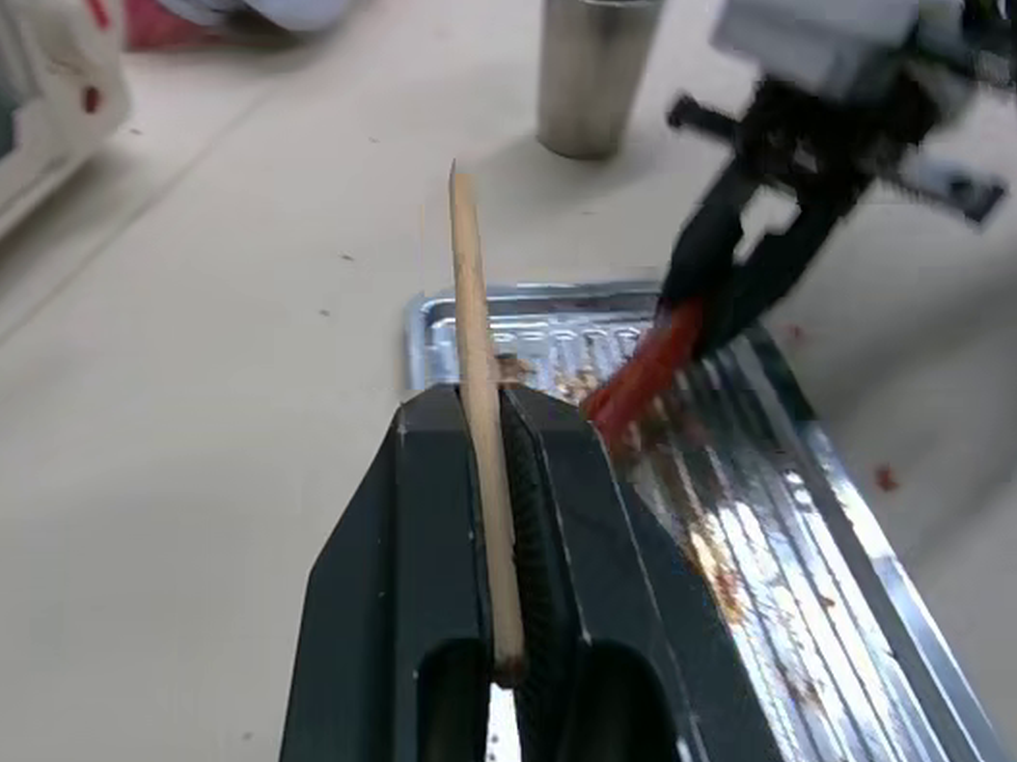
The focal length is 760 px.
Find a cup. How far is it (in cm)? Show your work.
Pixel: (620, 16)
Opposite edges: (541, 54), (647, 59)
Size in the image = sqrt((647 - 541)^2 + (59 - 54)^2) = 106 px
Real size: about 5.2 cm
Distance = focal length * real size / size in the image = 760 * 5.2 / 106 = 37.3 cm
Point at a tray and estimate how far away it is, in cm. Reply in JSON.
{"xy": [884, 735], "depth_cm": 18.9}
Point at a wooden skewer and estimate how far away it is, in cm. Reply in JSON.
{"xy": [477, 367], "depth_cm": 9.9}
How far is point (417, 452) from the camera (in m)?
0.075
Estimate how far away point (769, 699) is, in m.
0.196
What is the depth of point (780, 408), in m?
0.269
